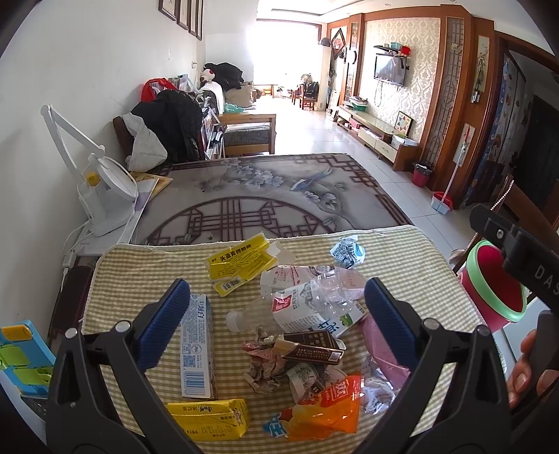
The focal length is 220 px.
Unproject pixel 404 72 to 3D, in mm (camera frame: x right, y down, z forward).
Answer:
(1746, -2030, 2055)

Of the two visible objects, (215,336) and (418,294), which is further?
(418,294)

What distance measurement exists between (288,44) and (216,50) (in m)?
2.08

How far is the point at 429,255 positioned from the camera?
0.40 metres

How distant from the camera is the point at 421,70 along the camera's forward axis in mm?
1805

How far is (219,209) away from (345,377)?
43.2 centimetres

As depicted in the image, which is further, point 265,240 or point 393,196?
point 393,196

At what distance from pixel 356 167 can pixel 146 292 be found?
0.71m

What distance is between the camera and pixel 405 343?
2.46 inches

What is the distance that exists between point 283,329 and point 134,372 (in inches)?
8.29

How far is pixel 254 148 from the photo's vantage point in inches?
79.29

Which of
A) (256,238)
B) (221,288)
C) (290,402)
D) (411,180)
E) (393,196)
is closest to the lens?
(290,402)

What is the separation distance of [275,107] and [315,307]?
15.861ft

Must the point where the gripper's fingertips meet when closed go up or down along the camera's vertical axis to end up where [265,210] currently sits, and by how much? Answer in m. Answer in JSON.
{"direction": "up", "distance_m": 0.055}

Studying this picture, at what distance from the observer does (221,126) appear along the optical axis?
162.1 centimetres

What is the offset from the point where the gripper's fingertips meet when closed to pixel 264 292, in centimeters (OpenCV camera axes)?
(-1.8, 6.3, 14.7)

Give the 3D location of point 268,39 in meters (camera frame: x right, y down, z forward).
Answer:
(-0.208, -3.978, 3.528)

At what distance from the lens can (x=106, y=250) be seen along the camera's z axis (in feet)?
1.22

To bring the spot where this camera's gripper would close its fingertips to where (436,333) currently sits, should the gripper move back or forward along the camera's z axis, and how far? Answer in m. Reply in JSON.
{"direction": "back", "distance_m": 0.077}

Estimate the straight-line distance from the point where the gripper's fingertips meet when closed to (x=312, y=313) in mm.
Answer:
119

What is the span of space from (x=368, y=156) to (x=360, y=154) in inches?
4.17

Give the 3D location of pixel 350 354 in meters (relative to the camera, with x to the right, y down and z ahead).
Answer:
(0.106, 0.198, 0.256)

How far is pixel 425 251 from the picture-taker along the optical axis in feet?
1.34

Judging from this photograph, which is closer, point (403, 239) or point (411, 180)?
point (403, 239)

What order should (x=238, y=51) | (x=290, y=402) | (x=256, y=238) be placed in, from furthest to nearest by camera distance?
1. (x=238, y=51)
2. (x=256, y=238)
3. (x=290, y=402)

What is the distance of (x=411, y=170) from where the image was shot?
240.4cm

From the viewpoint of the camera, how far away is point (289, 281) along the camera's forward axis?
0.921 feet
